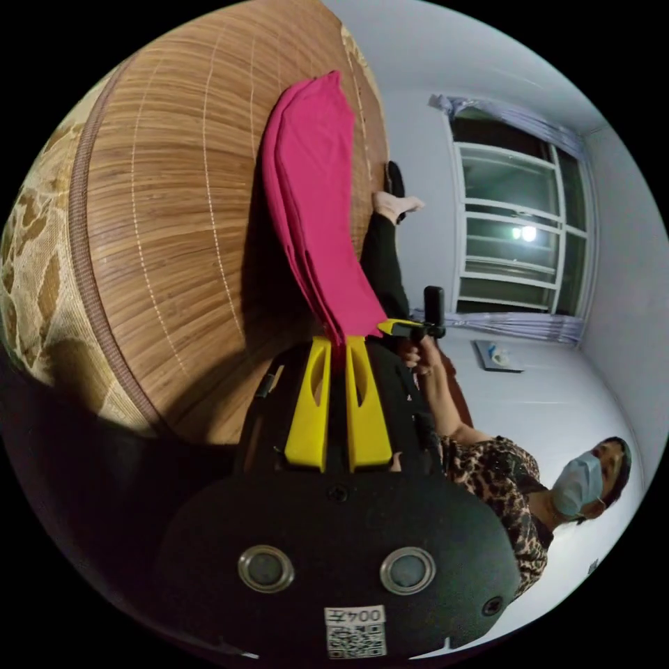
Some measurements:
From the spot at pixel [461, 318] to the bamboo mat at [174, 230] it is 269.3 cm.
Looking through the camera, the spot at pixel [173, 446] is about 11.9 cm away.
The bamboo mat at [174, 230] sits 10.8 cm from the camera.
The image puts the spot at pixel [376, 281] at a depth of 57.5 cm.
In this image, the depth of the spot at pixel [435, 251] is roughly 199.1 cm.
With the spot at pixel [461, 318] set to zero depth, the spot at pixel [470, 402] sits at -74.3 cm.
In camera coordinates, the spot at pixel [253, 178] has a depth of 16.8 cm.
